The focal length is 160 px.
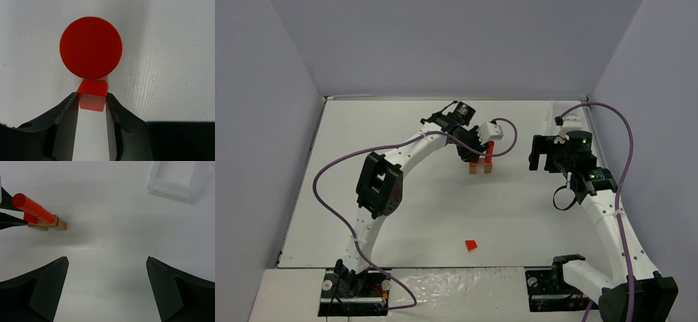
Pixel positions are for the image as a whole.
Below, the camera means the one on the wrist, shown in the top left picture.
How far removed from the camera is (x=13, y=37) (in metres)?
0.206

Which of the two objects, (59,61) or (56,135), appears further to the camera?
(59,61)

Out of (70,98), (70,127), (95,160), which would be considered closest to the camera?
(70,127)

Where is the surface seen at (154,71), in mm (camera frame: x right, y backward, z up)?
(66, -226, 13)

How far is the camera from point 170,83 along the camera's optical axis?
0.231 meters

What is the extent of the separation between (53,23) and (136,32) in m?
0.113

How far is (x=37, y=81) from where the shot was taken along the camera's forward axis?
0.221 metres

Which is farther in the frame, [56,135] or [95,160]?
[95,160]

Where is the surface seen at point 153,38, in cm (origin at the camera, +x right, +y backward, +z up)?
(6.3, -21.6, 5.8)

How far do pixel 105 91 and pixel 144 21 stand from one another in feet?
0.412

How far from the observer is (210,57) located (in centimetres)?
22.5

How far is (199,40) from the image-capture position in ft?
0.720

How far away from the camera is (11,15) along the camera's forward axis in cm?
20.0

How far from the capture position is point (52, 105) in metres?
0.230

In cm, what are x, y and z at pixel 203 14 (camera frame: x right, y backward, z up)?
(12.7, -21.2, 8.9)

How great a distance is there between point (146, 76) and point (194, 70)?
0.222 ft

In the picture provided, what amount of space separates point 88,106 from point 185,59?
0.157 metres

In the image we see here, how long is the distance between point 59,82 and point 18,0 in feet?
0.403

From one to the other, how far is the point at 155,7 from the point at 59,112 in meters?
0.187

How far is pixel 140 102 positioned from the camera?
23.5cm

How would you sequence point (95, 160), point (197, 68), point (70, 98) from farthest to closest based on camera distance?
point (95, 160), point (197, 68), point (70, 98)

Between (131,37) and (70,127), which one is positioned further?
(131,37)

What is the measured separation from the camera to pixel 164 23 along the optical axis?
8.36 inches
